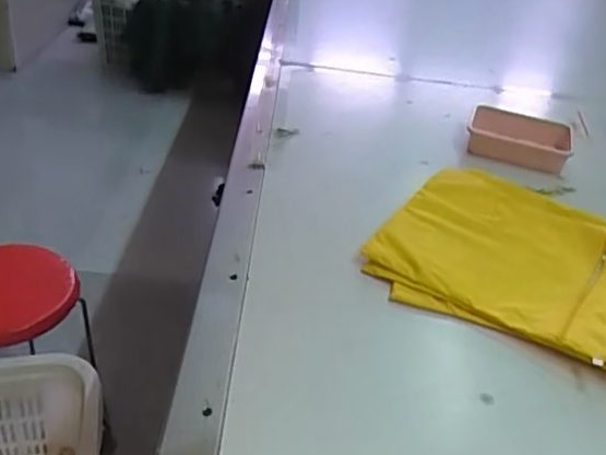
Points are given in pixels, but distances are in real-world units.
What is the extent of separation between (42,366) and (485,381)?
0.801 m

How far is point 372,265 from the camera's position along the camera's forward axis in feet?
2.557

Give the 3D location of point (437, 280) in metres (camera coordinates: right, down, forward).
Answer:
(0.158, 0.062, 0.756)

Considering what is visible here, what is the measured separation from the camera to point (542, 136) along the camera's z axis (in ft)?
3.604

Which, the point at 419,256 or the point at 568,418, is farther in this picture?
the point at 419,256

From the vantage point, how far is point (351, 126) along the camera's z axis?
1147 mm

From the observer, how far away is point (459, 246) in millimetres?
818

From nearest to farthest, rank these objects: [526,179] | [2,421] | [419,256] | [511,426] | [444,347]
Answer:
1. [511,426]
2. [444,347]
3. [419,256]
4. [526,179]
5. [2,421]

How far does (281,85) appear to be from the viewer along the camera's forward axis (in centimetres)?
123.7

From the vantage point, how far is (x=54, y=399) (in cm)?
116.5

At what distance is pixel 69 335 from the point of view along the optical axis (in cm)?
146.6

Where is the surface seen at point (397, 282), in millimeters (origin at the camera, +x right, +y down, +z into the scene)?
(112, 64, 758)

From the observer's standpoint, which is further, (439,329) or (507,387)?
(439,329)

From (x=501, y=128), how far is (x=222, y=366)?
2.286 feet

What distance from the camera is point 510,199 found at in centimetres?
93.2

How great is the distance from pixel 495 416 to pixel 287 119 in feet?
2.069

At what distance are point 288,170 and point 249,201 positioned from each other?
0.122 m

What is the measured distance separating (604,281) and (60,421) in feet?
3.095

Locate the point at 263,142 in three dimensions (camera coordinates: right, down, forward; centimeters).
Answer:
(-6.0, -13.2, 101.0)

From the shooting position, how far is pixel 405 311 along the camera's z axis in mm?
737

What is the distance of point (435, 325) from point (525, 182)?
407 millimetres

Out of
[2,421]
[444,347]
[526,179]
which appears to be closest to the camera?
[444,347]

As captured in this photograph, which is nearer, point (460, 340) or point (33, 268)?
point (460, 340)
